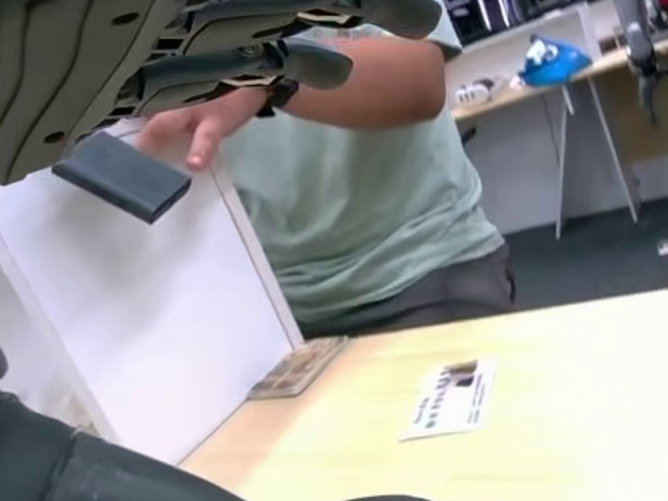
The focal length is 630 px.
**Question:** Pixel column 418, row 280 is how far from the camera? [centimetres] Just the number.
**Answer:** 85.3

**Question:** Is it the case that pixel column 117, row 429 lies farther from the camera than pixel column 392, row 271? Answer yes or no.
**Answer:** no

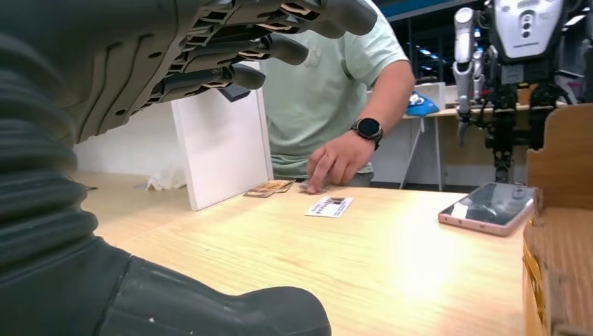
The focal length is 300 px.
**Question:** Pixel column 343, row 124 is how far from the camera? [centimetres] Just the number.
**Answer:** 92.0

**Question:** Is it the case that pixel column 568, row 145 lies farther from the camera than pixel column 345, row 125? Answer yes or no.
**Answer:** no

